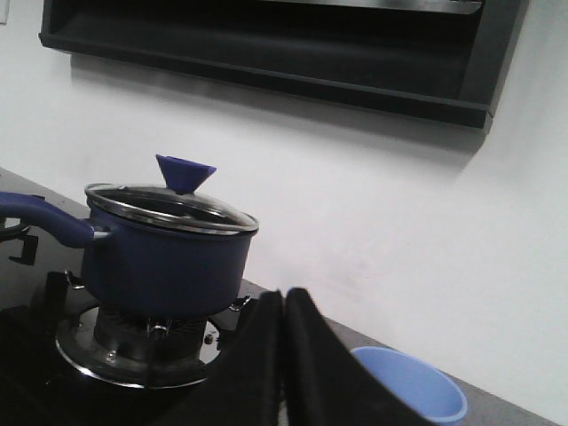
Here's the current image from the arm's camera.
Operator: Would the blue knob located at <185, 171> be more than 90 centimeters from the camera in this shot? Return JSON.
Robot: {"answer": false}
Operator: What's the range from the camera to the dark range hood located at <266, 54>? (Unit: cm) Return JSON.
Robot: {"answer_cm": 65.6}
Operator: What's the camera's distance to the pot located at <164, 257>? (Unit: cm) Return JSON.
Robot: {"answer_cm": 37.4}
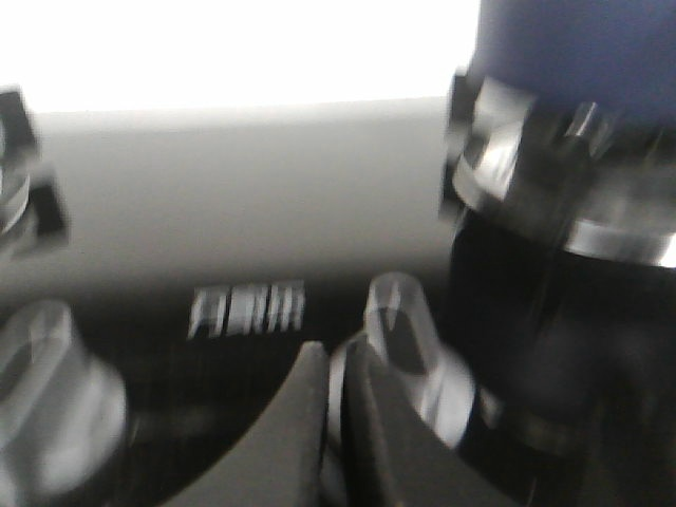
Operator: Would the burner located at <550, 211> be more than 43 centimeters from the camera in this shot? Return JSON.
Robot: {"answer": false}
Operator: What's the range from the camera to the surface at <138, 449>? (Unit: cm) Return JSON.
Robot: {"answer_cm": 16.1}
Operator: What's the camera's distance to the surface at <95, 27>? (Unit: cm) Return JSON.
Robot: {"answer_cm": 50.0}
